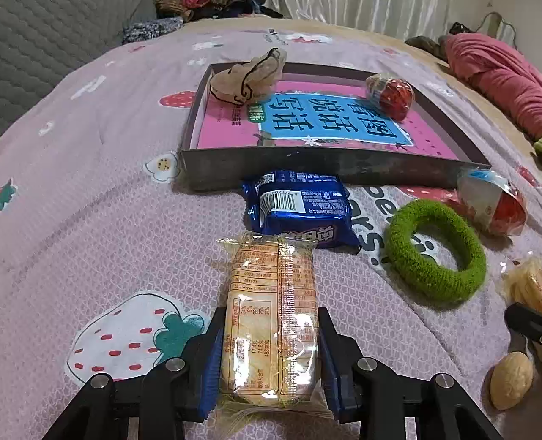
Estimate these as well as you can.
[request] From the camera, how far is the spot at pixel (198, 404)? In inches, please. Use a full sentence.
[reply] The camera is separated from the spot at pixel (198, 404) by 2.3 in.
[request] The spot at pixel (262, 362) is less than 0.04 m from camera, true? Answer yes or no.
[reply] No.
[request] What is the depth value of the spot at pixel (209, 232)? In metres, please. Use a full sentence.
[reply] The estimated depth of the spot at pixel (209, 232) from the camera is 0.160 m.
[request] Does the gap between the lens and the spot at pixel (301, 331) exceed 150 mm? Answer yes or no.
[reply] No.
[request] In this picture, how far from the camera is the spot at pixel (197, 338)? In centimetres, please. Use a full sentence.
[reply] From the viewpoint of this photo, the spot at pixel (197, 338) is 9.1 cm away.
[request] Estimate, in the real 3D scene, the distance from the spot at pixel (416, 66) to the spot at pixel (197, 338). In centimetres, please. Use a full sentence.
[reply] The estimated distance from the spot at pixel (197, 338) to the spot at pixel (416, 66) is 78.9 cm.
